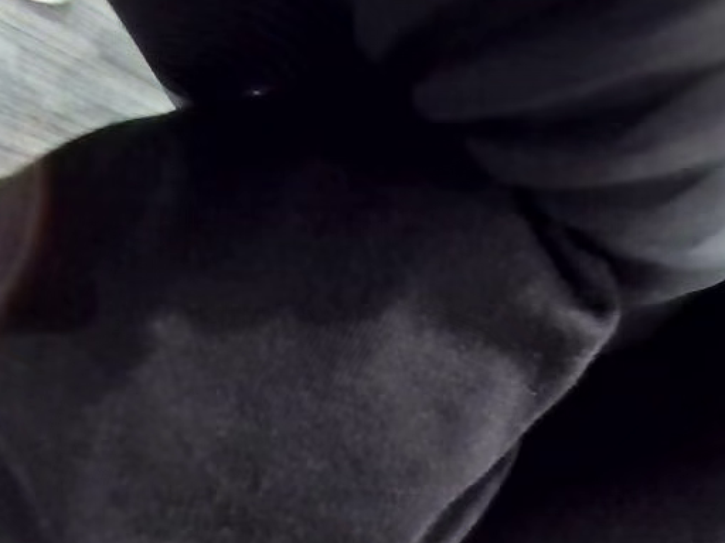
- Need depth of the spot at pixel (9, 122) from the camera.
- 0.581 m
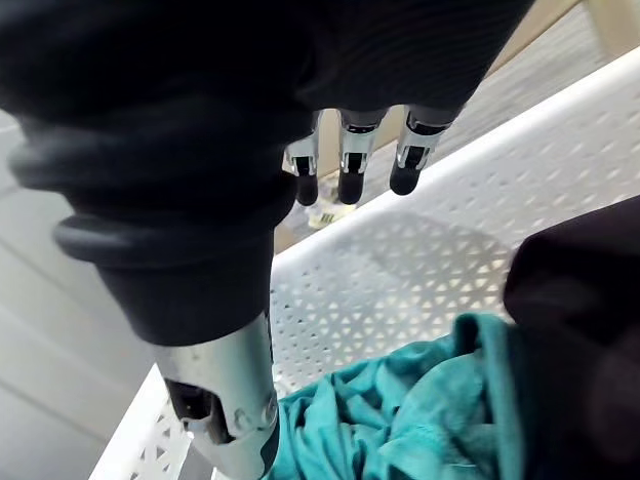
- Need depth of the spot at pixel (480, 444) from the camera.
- 0.138 m
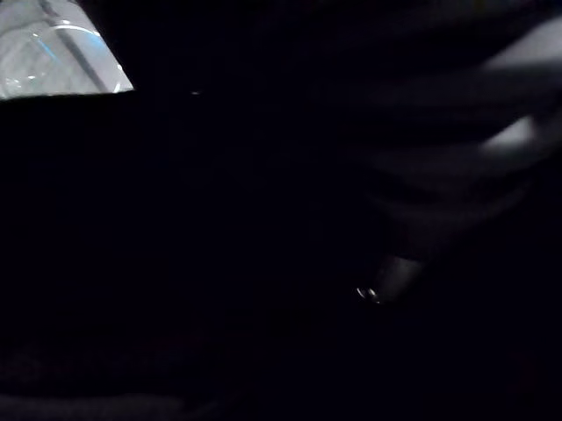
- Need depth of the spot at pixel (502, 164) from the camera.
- 0.073 m
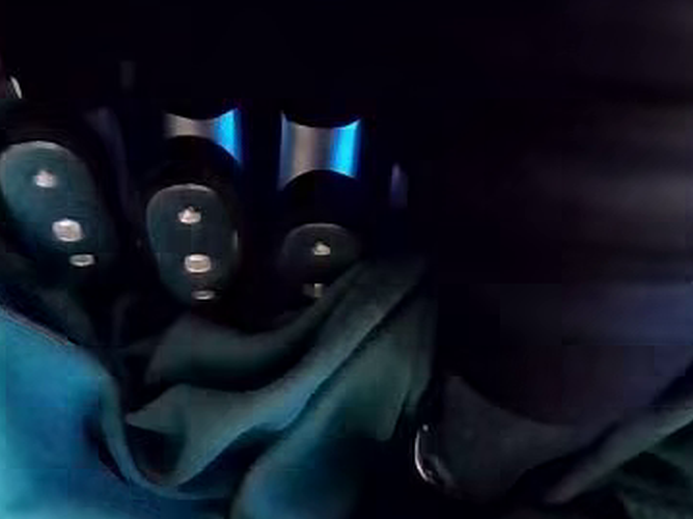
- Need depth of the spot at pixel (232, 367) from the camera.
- 0.077 m
